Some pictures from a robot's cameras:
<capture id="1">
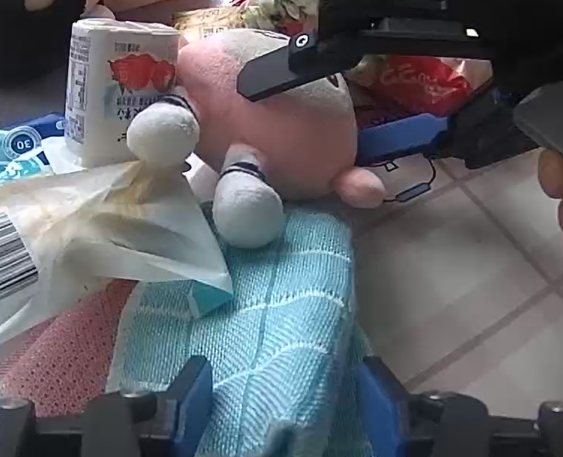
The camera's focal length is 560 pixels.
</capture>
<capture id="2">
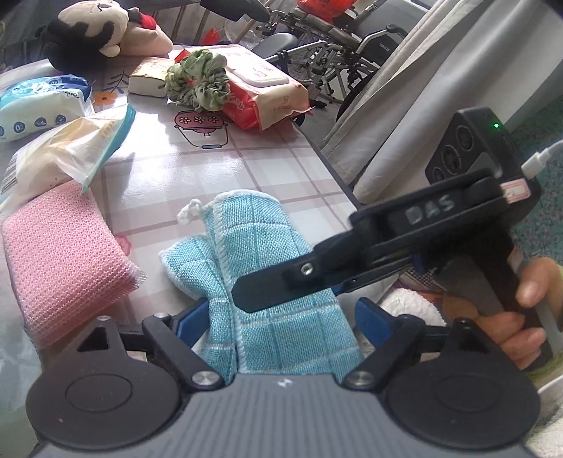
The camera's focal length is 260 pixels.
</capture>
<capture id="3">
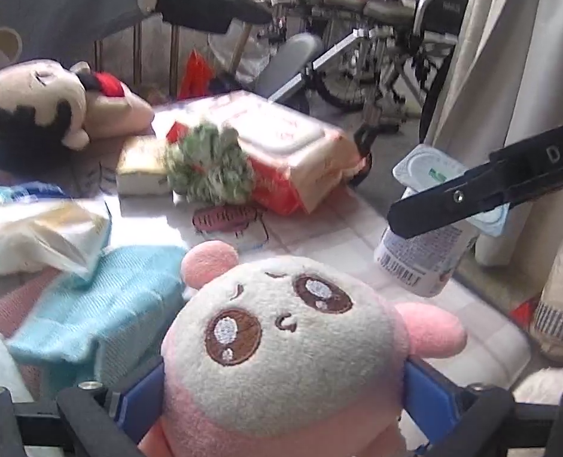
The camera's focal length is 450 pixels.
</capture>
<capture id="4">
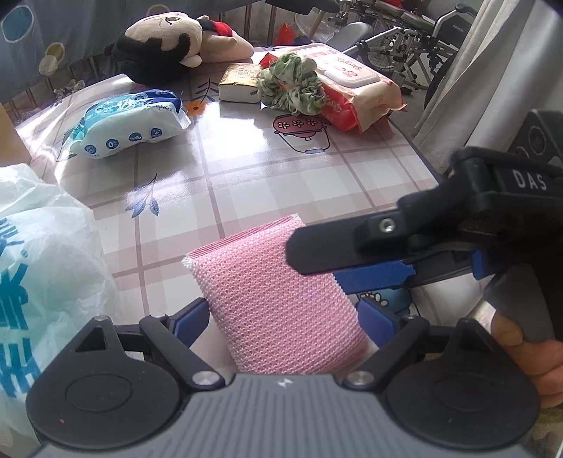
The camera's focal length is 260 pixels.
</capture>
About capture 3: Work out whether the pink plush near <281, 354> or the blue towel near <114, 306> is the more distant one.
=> The blue towel.
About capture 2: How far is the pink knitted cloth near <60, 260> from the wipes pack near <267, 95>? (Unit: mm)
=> 275 mm.
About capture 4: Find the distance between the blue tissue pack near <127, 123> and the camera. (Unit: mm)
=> 208 mm.
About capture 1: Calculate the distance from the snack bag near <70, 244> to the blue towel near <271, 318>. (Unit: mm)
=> 72 mm.
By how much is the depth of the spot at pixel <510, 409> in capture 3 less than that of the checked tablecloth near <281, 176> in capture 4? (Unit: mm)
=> 173 mm.
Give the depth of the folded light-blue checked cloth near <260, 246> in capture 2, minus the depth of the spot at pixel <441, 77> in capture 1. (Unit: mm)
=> -146 mm.
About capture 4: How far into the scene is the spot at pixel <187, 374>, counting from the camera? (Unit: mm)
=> 62 mm.
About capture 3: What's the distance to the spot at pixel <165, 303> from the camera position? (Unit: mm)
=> 251 mm.
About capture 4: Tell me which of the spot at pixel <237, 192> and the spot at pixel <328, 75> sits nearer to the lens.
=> The spot at pixel <237, 192>.
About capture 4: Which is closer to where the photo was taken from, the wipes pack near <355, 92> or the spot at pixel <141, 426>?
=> The spot at pixel <141, 426>.
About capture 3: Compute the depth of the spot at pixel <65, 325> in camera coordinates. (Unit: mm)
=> 225 mm.
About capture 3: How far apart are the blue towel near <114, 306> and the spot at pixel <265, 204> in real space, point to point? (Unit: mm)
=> 221 mm.
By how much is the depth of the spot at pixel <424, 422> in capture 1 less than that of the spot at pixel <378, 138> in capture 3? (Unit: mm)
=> 1502 mm.
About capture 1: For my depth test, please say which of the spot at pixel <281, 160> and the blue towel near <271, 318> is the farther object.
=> The spot at pixel <281, 160>.
